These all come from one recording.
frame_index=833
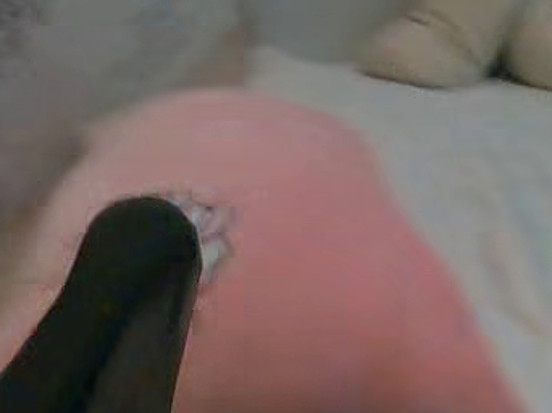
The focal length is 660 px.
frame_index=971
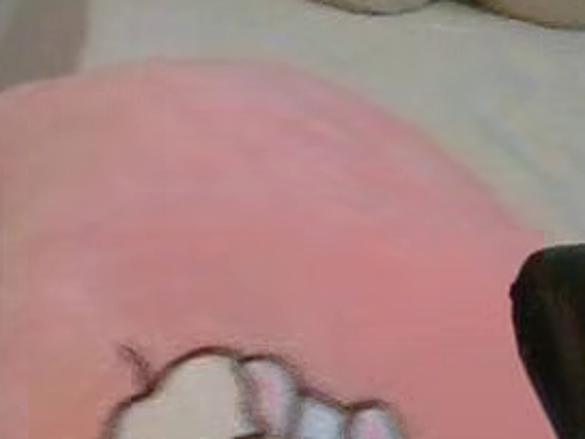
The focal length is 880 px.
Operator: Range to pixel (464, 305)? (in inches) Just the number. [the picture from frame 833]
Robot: 13.3
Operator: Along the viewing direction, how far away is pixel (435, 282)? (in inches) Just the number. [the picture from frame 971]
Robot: 10.2
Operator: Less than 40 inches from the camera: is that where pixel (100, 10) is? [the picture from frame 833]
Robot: yes
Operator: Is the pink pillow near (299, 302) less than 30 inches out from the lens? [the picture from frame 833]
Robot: yes
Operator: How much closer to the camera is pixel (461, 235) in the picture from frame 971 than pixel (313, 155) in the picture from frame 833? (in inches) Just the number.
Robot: 4.6
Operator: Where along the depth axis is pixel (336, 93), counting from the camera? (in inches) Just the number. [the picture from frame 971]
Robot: 15.2
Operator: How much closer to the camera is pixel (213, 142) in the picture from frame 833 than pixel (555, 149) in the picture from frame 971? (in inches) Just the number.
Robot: 15.0
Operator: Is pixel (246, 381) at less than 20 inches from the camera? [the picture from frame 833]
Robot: yes
